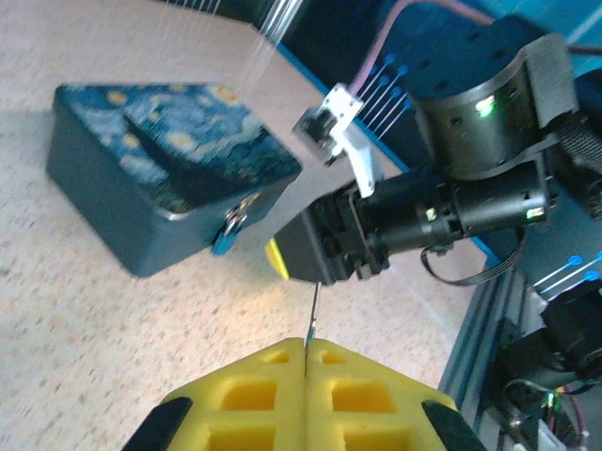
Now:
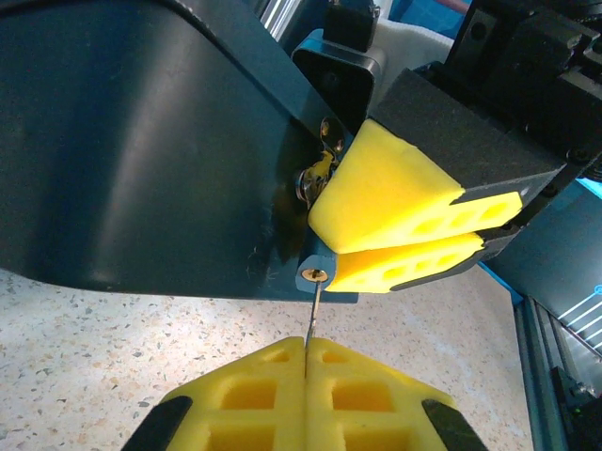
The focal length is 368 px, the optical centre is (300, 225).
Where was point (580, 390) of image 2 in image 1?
[521, 336]
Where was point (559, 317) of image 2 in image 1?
[535, 283]
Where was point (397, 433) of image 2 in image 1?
on the gripper
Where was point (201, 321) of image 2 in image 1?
hidden
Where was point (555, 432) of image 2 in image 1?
[477, 358]
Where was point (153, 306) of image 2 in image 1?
hidden
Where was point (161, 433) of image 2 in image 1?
on the gripper
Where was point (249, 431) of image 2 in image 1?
on the gripper
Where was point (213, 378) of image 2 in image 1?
on the gripper
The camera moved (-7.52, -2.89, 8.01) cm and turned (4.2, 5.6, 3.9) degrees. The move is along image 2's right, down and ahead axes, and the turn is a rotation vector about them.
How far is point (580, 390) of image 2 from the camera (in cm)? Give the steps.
In image 1: (521, 336)
Lens distortion: small
Without the rotation = (521, 336) rotated by (-4.2, -5.6, -3.9) degrees = (487, 346)
Disparity in x = 487 − 580 = -93 px
Pixels from centre = 487 − 300 = 187 px
Depth = (focal length × move right − pixels from centre × move ahead) ÷ disparity = (368 × (-7.52) − 187 × 8.01) ÷ (-93) = (-2767.36 − 1497.87) ÷ (-93) = -4265.23 ÷ (-93) = 45.9 cm
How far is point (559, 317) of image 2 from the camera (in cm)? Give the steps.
In image 1: (535, 283)
Lens distortion: small
Without the rotation = (535, 283) rotated by (-4.2, -5.6, -3.9) degrees = (494, 293)
Disparity in x = 494 − 559 = -65 px
Pixels from centre = 494 − 300 = 194 px
Depth = (focal length × move right − pixels from centre × move ahead) ÷ disparity = (368 × (-7.52) − 194 × 8.01) ÷ (-65) = (-2767.36 − 1553.94) ÷ (-65) = -4321.3 ÷ (-65) = 66.5 cm
